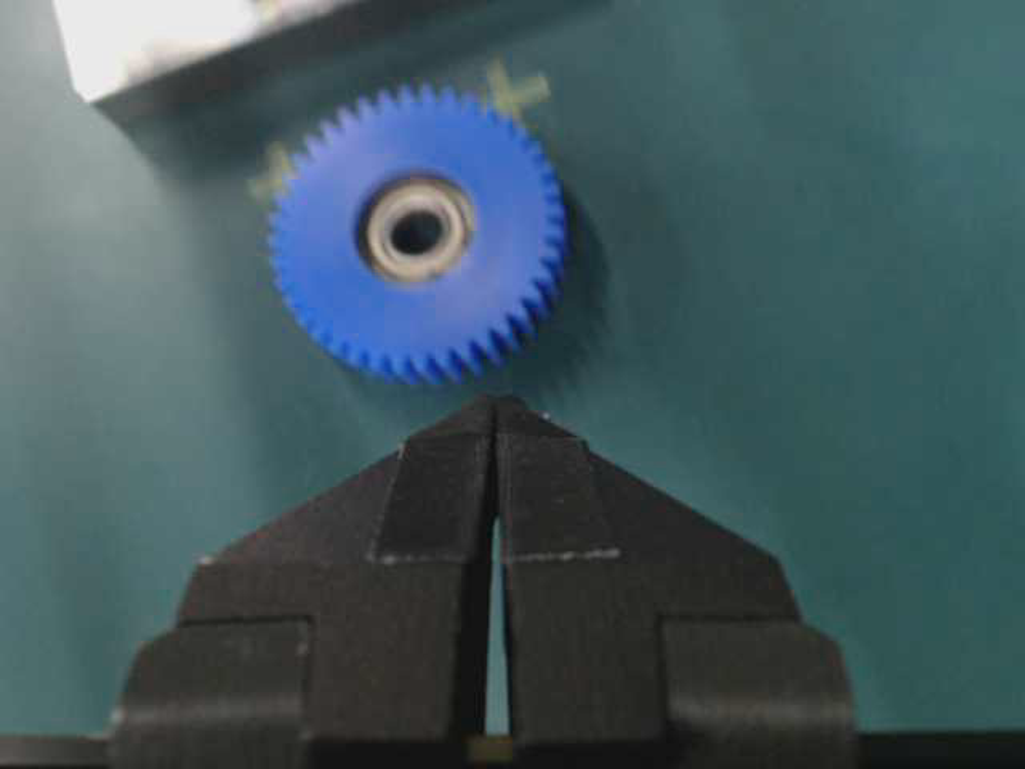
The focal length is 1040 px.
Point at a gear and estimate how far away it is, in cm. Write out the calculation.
Pixel: (418, 223)
Edges: (370, 370), (474, 100)
Apparent size = √((474 − 370)² + (370 − 100)²) = 289 px
Real size ≈ 8.2 cm
Depth = focal length × real size / apparent size = 1040 × 8.2 / 289 = 29.5 cm
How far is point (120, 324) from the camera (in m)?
0.313
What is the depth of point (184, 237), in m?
0.316
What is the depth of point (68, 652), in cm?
29.7
